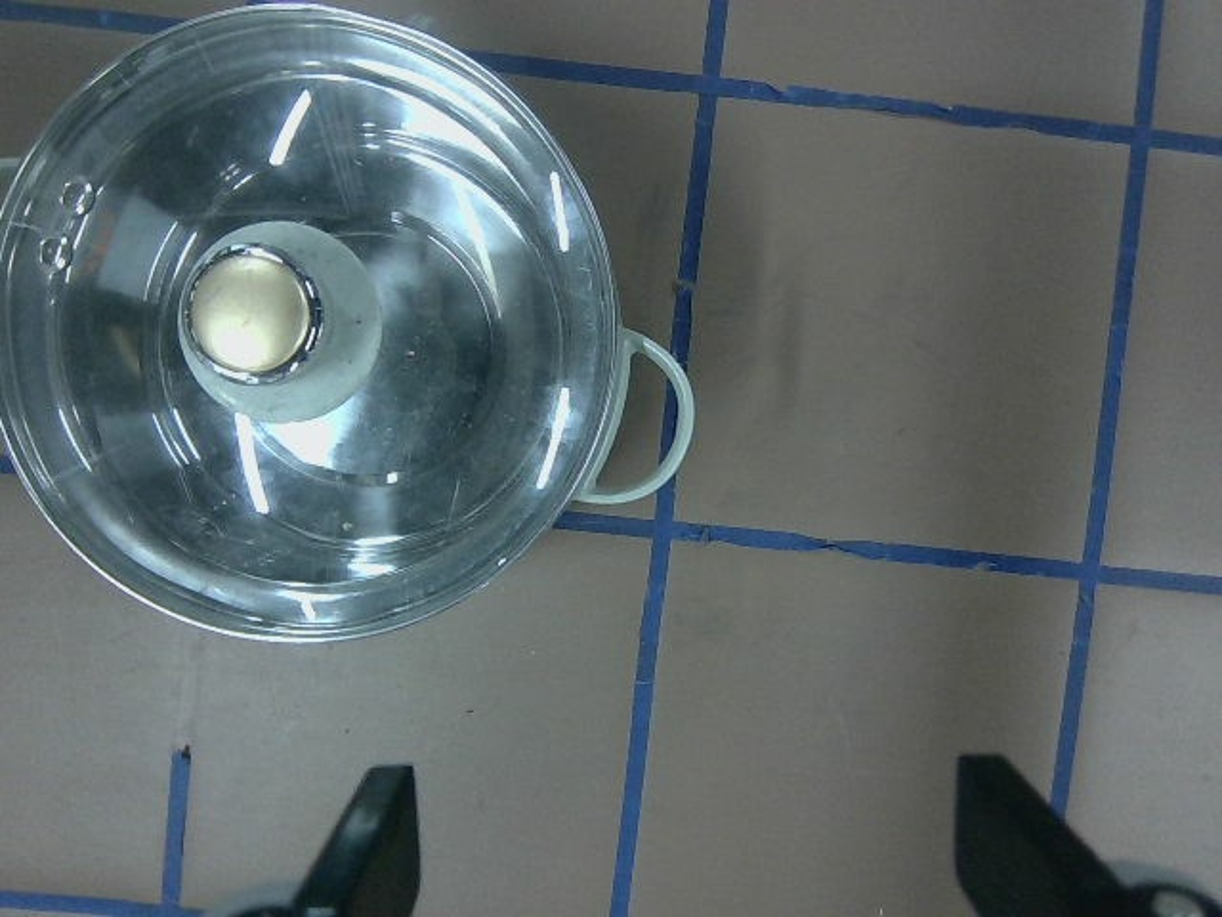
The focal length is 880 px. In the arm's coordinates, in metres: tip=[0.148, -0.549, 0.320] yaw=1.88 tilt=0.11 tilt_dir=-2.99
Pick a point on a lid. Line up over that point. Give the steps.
Lid: at (312, 316)
Where the gripper would land: (630, 575)
Gap right in the image ≈ -0.106 m
Gap up in the image ≈ 0.107 m
Image right, in the arm's axes = (cos(yaw), sin(yaw)) = (cos(1.88), sin(1.88)) = (-0.304, 0.953)
Image up, in the arm's axes = (-sin(yaw), cos(yaw)) = (-0.953, -0.304)
Move = gap right × image right + gap up × image up = -0.106 × (-0.304, 0.953) + 0.107 × (-0.953, -0.304) = (-0.070, -0.134) m
Target = tip + move = (0.148, -0.549) + (-0.070, -0.134) = (0.078, -0.683) m
Length of the move = √((-0.070)² + (-0.134)²) = 0.151 m
Already lined up (within 0.02 m)? 0.151 ≥ 0.02, so no
